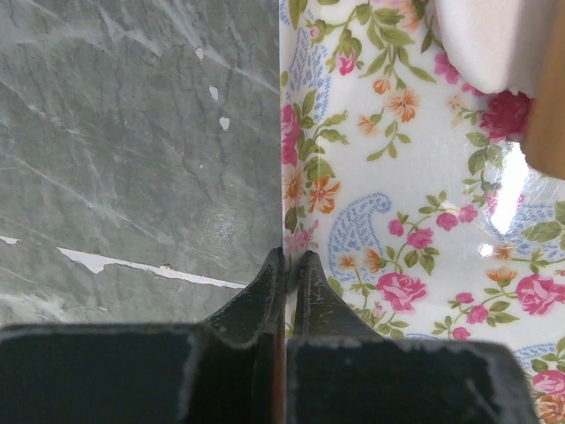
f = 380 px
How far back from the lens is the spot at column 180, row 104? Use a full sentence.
The photo places the spot at column 180, row 104 at a depth of 13.8 cm.
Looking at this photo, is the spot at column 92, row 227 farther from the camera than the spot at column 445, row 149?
yes
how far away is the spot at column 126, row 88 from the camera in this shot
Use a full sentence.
The spot at column 126, row 88 sits 14.0 cm from the camera.
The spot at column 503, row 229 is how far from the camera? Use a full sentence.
The camera is separated from the spot at column 503, row 229 by 13.2 cm.
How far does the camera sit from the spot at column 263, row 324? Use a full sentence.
The estimated depth of the spot at column 263, row 324 from the camera is 7.9 cm.
